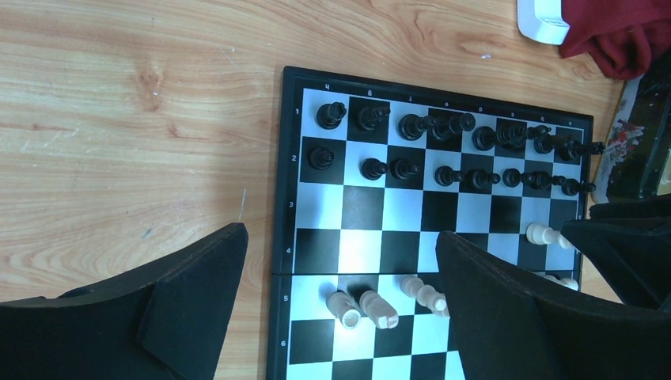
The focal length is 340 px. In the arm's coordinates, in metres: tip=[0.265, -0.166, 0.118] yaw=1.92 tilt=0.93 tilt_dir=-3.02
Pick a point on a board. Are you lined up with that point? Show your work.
Board: pixel (357, 229)
Going straight down, the gripper lands at: (303, 222)
Error right in the image ~ 0.040 m
Error up in the image ~ -0.005 m
Image right, in the arm's axes = (cos(yaw), sin(yaw)) = (cos(1.92), sin(1.92)) = (-0.342, 0.940)
Image up, in the arm's axes = (-sin(yaw), cos(yaw)) = (-0.940, -0.342)
Move = error right * image right + error up * image up = 0.040 * (-0.342, 0.940) + (-0.005) * (-0.940, -0.342) = (-0.009, 0.039) m
New position = tip + move = (0.265, -0.166) + (-0.009, 0.039) = (0.256, -0.127) m
Length of the move = sqrt((-0.009)**2 + 0.039**2) = 0.040 m
Lined up (within 0.02 m)? 0.040 >= 0.02, so no
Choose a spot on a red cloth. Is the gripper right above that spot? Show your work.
Red cloth: pixel (620, 28)
Going straight down, the gripper lands at: (303, 222)
Error right in the image ~ 0.250 m
Error up in the image ~ 0.159 m
Image right, in the arm's axes = (cos(yaw), sin(yaw)) = (cos(1.92), sin(1.92)) = (-0.342, 0.940)
Image up, in the arm's axes = (-sin(yaw), cos(yaw)) = (-0.940, -0.342)
Move = error right * image right + error up * image up = 0.250 * (-0.342, 0.940) + 0.159 * (-0.940, -0.342) = (-0.235, 0.181) m
New position = tip + move = (0.265, -0.166) + (-0.235, 0.181) = (0.030, 0.015) m
Length of the move = sqrt((-0.235)**2 + 0.181**2) = 0.297 m
Lined up (within 0.02 m)? 0.297 >= 0.02, so no
